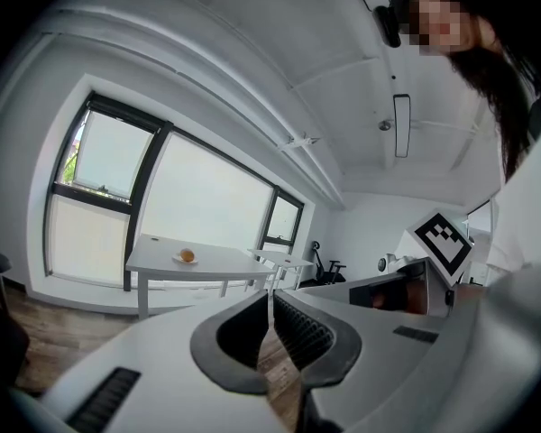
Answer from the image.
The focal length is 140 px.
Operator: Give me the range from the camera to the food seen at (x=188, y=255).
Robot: ~61.6 centimetres
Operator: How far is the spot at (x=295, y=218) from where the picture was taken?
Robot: ~233.8 centimetres
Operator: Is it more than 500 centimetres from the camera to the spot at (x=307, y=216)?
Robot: No
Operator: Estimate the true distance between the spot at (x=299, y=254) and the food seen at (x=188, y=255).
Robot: ~196.1 centimetres
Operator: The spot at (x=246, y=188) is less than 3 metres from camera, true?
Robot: Yes
